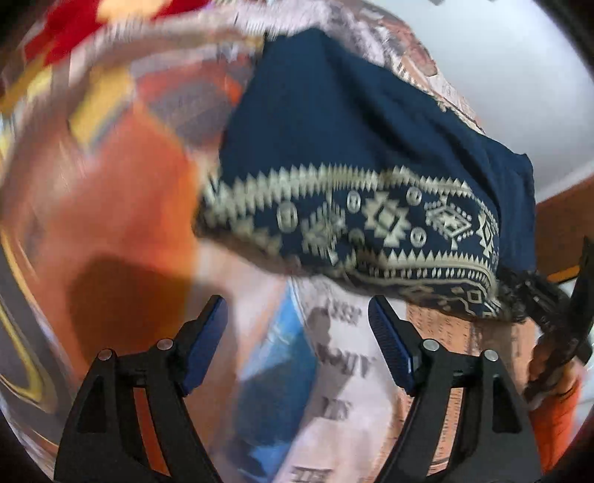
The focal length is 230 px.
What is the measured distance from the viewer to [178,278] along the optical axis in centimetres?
10.6

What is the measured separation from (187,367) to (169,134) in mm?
105

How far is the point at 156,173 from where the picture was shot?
3.58 inches

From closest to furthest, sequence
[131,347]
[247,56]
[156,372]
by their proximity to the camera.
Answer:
[156,372]
[131,347]
[247,56]

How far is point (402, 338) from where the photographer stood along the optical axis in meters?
0.072

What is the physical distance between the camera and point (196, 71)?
0.329 feet

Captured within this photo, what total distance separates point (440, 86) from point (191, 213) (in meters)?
0.654

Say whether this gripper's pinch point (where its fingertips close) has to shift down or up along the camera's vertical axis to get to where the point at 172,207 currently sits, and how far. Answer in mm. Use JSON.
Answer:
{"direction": "up", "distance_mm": 51}

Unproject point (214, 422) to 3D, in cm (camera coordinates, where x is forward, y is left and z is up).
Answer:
(10.3, 5.3, -11.7)

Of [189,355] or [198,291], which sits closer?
[189,355]

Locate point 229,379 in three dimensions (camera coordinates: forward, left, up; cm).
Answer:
(12.0, 4.3, -8.8)

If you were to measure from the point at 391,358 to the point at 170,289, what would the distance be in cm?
10.7

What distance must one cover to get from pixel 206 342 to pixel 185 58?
16.1 cm

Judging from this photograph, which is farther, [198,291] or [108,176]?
[198,291]

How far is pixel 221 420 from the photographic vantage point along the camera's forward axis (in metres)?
0.106

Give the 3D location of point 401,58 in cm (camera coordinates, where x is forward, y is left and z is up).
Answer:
(33.6, -22.1, 39.0)

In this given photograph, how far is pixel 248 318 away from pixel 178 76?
0.505 ft

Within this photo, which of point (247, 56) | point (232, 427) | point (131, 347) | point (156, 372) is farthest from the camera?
point (247, 56)

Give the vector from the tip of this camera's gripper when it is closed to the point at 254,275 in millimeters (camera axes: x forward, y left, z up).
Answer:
(10, 27, 12)

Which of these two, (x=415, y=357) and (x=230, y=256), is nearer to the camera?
(x=415, y=357)

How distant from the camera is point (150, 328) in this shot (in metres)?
0.089

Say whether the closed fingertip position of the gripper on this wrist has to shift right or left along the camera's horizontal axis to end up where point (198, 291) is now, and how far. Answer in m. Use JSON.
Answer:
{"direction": "left", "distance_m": 0.055}

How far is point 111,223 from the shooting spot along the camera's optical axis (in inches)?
2.97

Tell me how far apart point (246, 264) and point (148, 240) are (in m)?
0.062

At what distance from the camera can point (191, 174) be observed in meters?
0.107

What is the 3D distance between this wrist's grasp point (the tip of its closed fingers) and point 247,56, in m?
0.188

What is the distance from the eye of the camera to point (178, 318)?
0.103 metres
